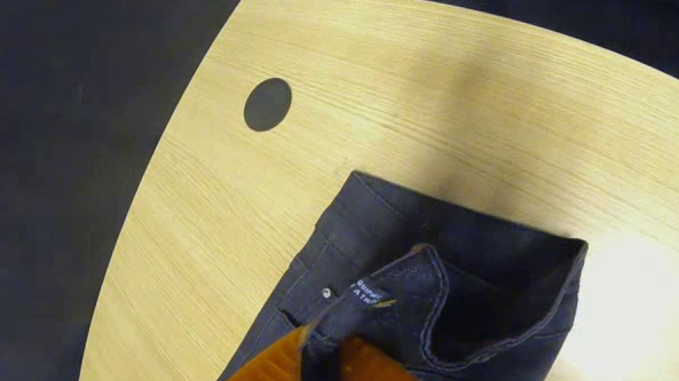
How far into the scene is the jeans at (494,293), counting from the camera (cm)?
18
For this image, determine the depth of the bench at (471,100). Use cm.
22
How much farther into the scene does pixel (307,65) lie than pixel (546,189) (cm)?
10
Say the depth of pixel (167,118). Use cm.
37
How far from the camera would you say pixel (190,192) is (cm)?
33
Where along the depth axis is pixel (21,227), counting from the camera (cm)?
27
